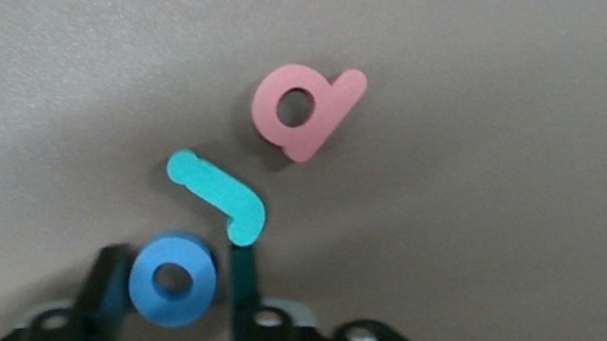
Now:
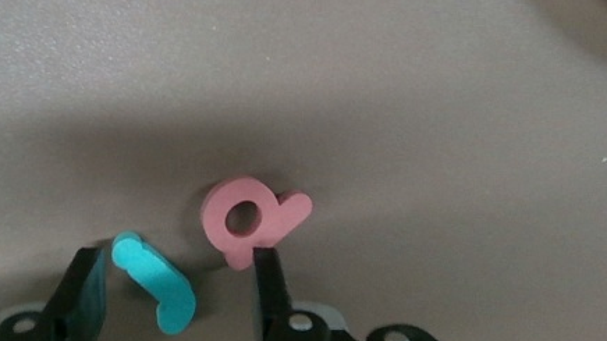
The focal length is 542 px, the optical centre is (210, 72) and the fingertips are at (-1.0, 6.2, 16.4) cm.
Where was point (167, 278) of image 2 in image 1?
[231, 189]
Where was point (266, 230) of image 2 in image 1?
[322, 114]
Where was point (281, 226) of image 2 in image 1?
[337, 107]
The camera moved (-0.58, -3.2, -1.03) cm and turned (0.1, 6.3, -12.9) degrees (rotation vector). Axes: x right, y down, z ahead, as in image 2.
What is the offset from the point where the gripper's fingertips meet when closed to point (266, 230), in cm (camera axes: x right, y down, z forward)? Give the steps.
Same point in image 1: (322, 114)
Lens distortion: small
With the camera's turn undone = (322, 114) rotated by (-0.1, -6.3, 12.9) degrees = (249, 131)
Disparity in y = 131 - 230 = -99 px
Pixels from centre = 131 - 72 = 59 px
Depth = (focal length * move down - pixels from centre * move ahead) / disparity = (542 * (-3.2) - 59 * (-1.03)) / (-99) = (-1734.4 - (-60.77)) / (-99) = -1673.63 / (-99) = 16.9 cm
Right of the camera = (x - centre x) * depth / focal length = (266 - 210) * 16.9 / 542 = 1.7 cm
Down from the camera = (y - centre y) * depth / focal length = (230 - 72) * 16.9 / 542 = 4.9 cm
Offset = (right, down, depth) - fingertips = (1.7, 4.9, 16.9) - (-1.0, 6.2, 16.4) = (2.7, -1.3, 0.5) cm
Would closing now pinch that exact spot? maybe
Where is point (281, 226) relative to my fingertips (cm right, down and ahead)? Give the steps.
Same point in image 1: (337, 107)
Lens distortion: small
With the camera's turn undone = (337, 107) rotated by (-0.1, -6.3, 12.9) degrees = (265, 128)
Disparity in y = 128 - 226 = -98 px
Pixels from centre = 128 - 72 = 56 px
Depth = (focal length * move down - pixels from centre * move ahead) / disparity = (542 * (-3.2) - 56 * (-1.03)) / (-98) = (-1734.4 - (-57.68)) / (-98) = -1676.72 / (-98) = 17.1 cm
Right of the camera = (x - centre x) * depth / focal length = (281 - 210) * 17.1 / 542 = 2.2 cm
Down from the camera = (y - centre y) * depth / focal length = (226 - 72) * 17.1 / 542 = 4.9 cm
Offset = (right, down, depth) - fingertips = (2.2, 4.9, 17.1) - (-1.0, 6.2, 16.4) = (3.2, -1.3, 0.7) cm
Would closing now pinch that exact spot? maybe
